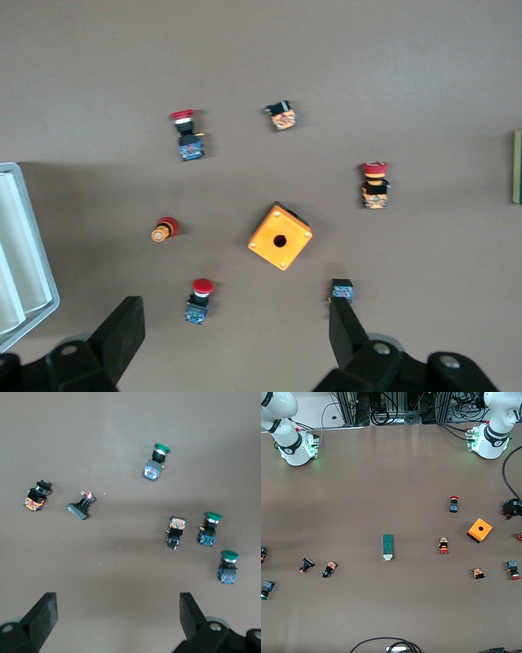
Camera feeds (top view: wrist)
**Taking depth into account, what's the distance between the red-capped push button seen at column 196, row 298 and the spot at pixel column 277, row 203 in centimeters?**
22.6

**Identify whichever of the spot at pixel column 277, row 203 and the spot at pixel column 26, row 370 lies farther from the camera.**
spot at pixel column 277, row 203

**When you look at this picture and think about how far things are from the camera, which would you say is nearer, the spot at pixel column 385, row 51 or the red-capped push button seen at column 196, row 298?**
spot at pixel column 385, row 51

**Is it the case that the spot at pixel column 117, row 104 lies farther from the camera than the spot at pixel column 446, row 353? (Y/N)**
Y

**Depth reading at the spot at pixel column 274, row 203 in centimeters?**
55.1

**If I drew a straight line from the spot at pixel column 274, row 203 to the spot at pixel column 26, row 370, how long would it be in centimeters?**
46.3

**what is distance of the spot at pixel column 117, row 106 to the camera
[centimeters]**
52.4

**Distance from the spot at pixel column 446, row 353 to the spot at pixel column 117, row 104 in centimeters?**
55.8

